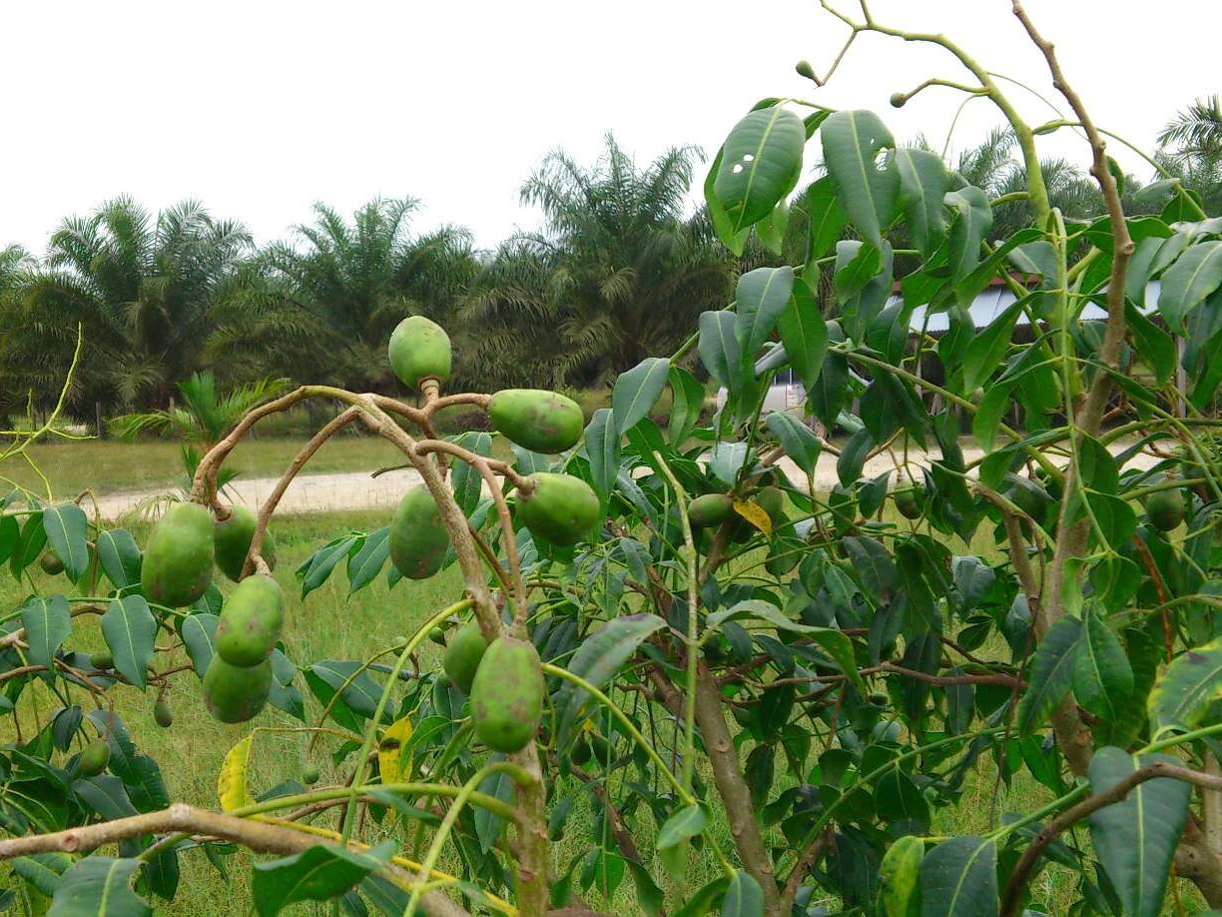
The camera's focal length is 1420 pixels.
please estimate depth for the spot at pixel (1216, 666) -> 98.7 centimeters
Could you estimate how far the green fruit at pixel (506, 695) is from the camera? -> 82.8 centimeters
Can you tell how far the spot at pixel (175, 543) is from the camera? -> 95.9 centimeters
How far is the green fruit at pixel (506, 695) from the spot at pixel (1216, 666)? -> 51.9 centimeters
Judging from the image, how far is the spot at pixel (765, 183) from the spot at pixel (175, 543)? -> 57.2 centimeters
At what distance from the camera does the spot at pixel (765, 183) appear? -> 118.5 centimeters
